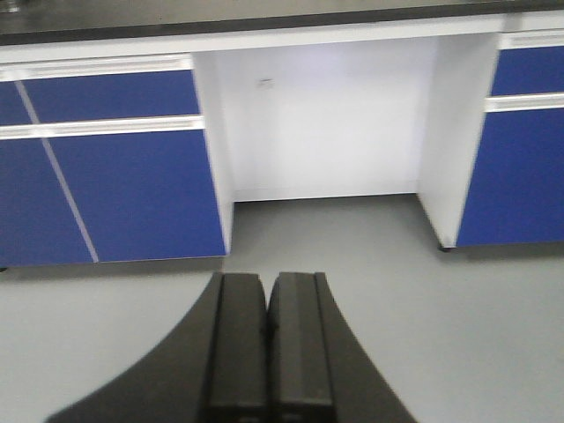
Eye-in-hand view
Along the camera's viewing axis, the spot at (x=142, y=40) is 87.3 centimetres out.
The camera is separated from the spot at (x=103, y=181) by 107.5 centimetres.
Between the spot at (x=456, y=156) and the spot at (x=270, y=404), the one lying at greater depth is the spot at (x=456, y=156).
